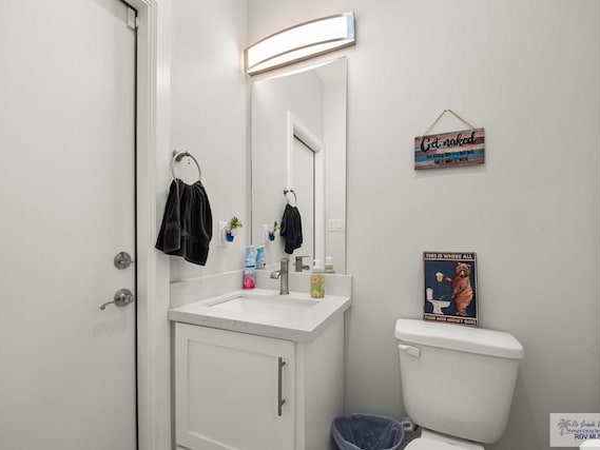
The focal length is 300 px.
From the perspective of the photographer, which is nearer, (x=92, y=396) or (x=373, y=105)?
(x=92, y=396)

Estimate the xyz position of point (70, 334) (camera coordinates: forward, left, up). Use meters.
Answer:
(0.98, 0.78, -0.37)

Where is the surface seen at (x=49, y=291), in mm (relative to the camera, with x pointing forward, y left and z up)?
(926, 807, -213)

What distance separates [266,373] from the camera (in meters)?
1.02

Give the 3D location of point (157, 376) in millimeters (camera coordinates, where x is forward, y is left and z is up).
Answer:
(1170, 573, -609)

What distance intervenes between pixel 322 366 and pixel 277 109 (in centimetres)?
134

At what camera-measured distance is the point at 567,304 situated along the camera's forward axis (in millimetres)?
1177

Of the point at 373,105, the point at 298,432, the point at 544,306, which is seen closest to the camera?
the point at 298,432

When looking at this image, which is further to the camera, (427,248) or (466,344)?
(427,248)

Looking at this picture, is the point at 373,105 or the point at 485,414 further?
the point at 373,105

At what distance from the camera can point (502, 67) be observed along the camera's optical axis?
1256 mm

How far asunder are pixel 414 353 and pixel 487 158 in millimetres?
857

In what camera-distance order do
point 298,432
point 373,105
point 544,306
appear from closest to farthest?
point 298,432 < point 544,306 < point 373,105

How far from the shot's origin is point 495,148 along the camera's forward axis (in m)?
1.26

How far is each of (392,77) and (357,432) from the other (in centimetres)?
167

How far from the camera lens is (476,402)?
42.4 inches

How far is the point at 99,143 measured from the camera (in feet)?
3.49

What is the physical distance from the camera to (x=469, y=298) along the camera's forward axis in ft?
4.16

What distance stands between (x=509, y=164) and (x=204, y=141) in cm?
135

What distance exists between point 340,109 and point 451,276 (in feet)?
3.13

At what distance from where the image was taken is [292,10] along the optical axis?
163 cm

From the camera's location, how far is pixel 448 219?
4.35ft

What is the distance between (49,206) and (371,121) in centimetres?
135
